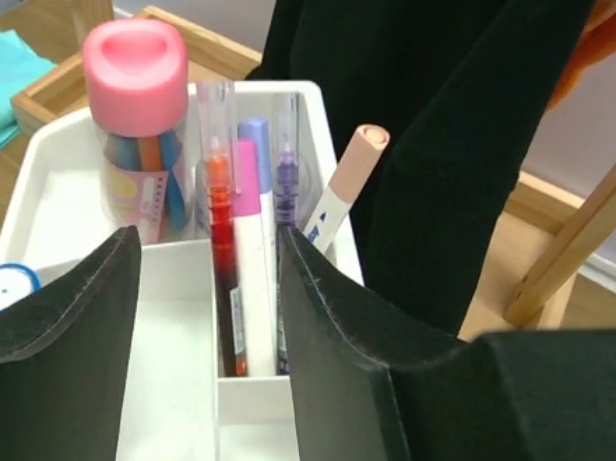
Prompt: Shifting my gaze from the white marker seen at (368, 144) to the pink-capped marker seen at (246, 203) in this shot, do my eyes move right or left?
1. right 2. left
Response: 2. left

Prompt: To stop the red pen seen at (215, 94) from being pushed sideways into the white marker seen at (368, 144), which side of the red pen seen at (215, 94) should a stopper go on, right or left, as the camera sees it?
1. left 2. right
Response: 2. right

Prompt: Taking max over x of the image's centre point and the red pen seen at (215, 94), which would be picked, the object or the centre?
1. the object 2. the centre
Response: 2. the centre

